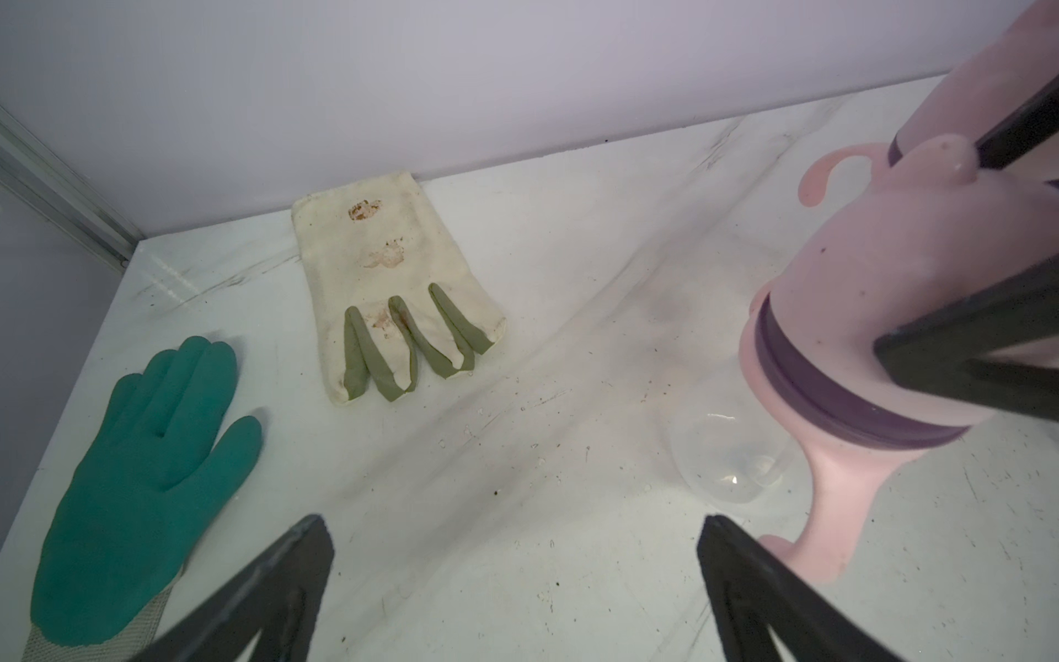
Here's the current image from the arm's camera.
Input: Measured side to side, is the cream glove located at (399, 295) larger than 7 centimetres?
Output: yes
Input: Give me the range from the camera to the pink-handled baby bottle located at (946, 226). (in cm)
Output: 9.5
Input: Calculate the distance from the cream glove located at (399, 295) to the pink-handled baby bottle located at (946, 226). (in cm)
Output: 31.2
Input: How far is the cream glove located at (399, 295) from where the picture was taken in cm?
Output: 32.1
